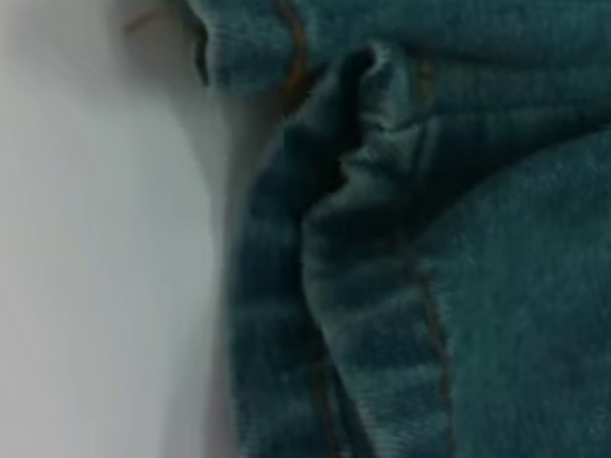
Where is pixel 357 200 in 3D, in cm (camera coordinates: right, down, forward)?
(0.8, -0.5, 20.3)

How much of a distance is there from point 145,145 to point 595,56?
0.077 meters

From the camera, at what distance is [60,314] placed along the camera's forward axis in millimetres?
184

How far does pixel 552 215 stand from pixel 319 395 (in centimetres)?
5.3

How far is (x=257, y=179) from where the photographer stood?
201 mm

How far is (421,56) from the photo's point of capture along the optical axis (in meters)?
0.201

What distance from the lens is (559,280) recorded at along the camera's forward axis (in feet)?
0.713

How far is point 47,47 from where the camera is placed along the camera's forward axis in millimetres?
197

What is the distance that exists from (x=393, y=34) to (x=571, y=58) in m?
0.036

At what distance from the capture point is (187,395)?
0.188 metres

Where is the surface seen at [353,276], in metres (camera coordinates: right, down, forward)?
(0.007, 0.007, 0.201)

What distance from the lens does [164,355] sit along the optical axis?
18.9 cm

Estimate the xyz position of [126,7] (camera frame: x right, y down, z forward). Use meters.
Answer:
(-0.028, -0.034, 0.206)

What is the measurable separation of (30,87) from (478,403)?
0.083m

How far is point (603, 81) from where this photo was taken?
0.723 feet

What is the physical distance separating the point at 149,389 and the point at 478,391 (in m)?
0.052

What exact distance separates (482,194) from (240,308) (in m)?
0.045

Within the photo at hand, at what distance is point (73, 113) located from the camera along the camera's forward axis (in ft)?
0.640
